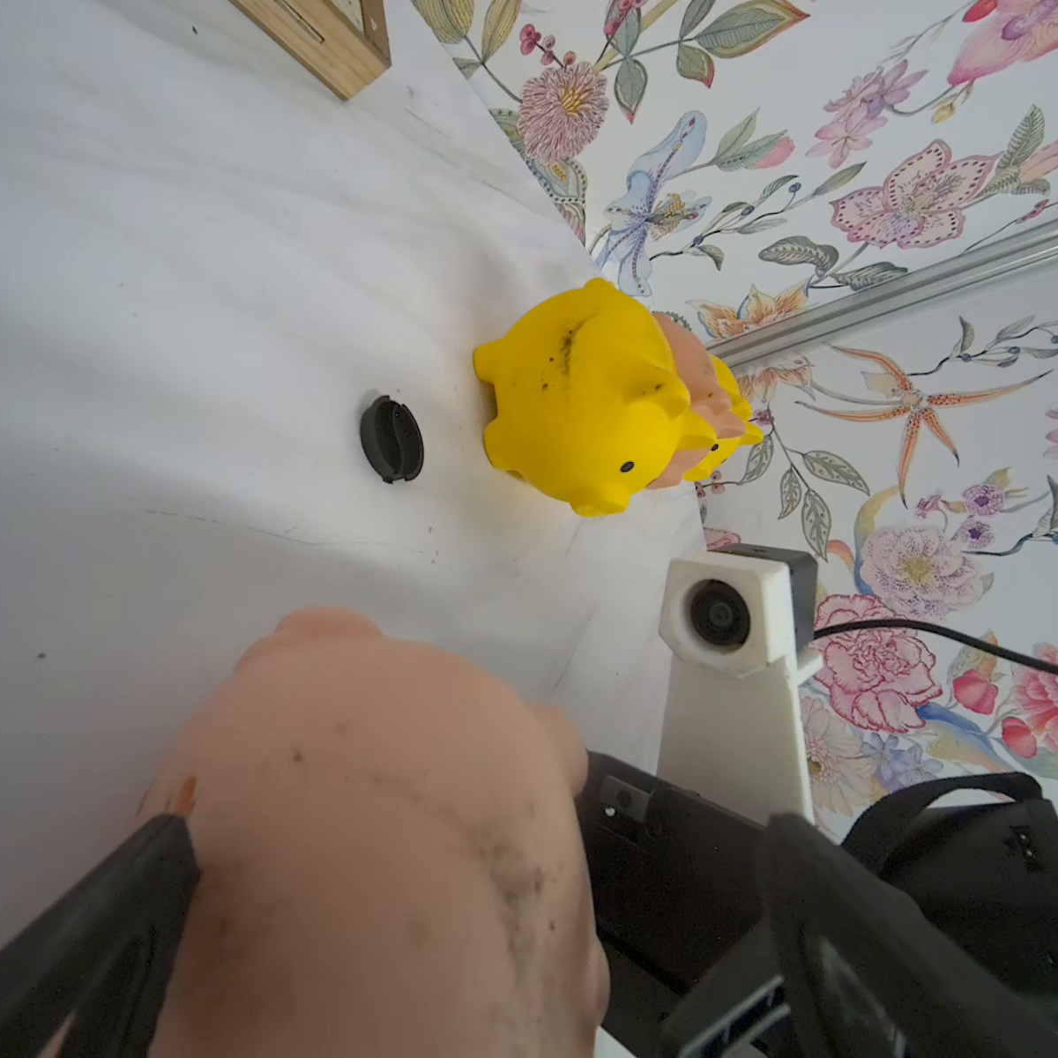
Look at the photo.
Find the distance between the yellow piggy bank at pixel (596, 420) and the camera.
11.3in
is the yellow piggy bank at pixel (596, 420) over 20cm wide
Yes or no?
no
